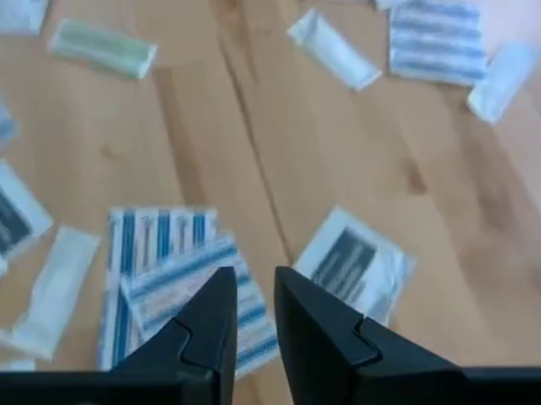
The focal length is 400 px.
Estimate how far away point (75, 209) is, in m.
0.206
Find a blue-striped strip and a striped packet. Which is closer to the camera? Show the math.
Blue-striped strip: pixel (222, 253), depth ≈ 20.2 cm
Striped packet: pixel (437, 53), depth ≈ 24.5 cm
Depths: 20.2 < 24.5
Closer: blue-striped strip
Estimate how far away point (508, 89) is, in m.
0.239
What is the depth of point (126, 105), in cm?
22.5
